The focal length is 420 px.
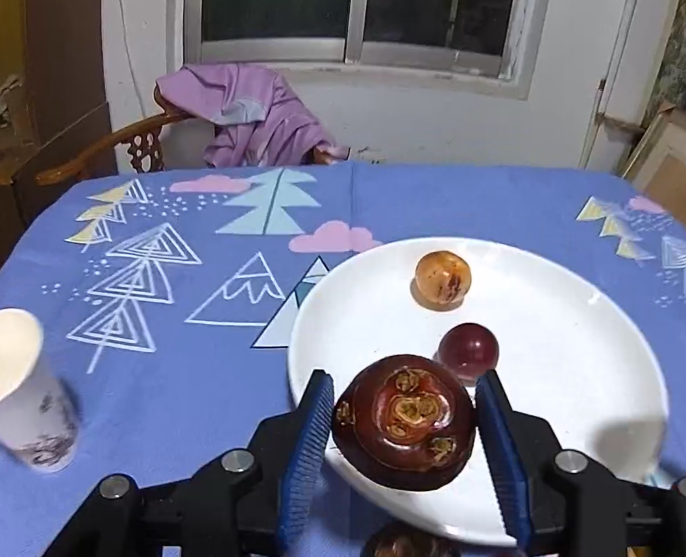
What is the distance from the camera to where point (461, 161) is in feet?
4.46

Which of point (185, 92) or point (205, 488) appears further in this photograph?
point (185, 92)

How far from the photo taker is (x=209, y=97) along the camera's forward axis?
0.93 metres

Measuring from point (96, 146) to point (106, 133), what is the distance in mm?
375

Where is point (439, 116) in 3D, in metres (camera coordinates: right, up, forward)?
(0.300, 0.523, 1.263)

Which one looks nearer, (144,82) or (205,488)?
(205,488)

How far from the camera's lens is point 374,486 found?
18.1 cm

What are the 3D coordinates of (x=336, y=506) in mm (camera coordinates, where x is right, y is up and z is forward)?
(-7, -123, 206)

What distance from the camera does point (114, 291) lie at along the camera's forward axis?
0.34 m

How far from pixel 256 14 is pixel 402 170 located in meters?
1.04

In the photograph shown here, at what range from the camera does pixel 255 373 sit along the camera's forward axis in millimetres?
278

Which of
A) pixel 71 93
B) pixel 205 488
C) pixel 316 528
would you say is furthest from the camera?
pixel 71 93

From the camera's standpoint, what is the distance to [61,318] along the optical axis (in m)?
0.30

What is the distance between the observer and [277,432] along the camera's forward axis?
8.7 centimetres

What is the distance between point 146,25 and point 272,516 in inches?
54.18

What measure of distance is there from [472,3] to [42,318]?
143.1cm

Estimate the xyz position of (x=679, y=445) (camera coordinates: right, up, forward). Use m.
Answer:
(0.241, -0.126, 0.217)

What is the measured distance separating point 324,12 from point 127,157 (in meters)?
0.78

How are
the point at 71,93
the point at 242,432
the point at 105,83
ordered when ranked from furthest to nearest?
the point at 105,83 → the point at 71,93 → the point at 242,432

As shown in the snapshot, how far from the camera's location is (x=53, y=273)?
348 mm

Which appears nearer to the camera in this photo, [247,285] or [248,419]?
[248,419]

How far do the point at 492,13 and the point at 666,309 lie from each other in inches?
49.07

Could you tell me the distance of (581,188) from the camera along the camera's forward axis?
524 millimetres
